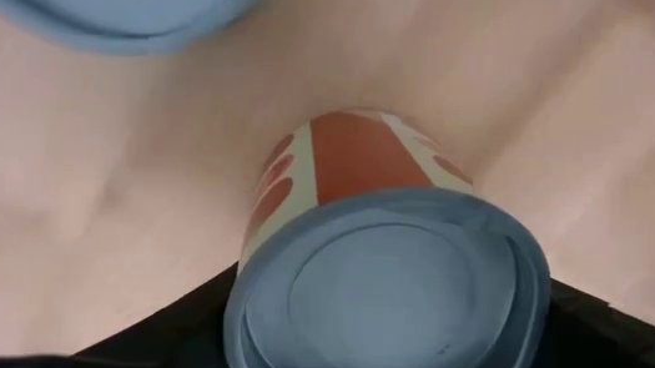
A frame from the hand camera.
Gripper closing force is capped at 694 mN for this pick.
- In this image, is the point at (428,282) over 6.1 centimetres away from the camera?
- yes
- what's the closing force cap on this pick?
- 694 mN
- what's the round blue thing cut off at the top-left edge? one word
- Lid
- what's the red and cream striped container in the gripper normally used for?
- It's normally used to hold and store something, such as food.
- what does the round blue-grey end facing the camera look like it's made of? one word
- Plastic
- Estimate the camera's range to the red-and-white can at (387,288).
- around 8 centimetres
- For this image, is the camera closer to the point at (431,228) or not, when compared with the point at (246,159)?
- yes
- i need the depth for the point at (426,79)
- around 11 centimetres
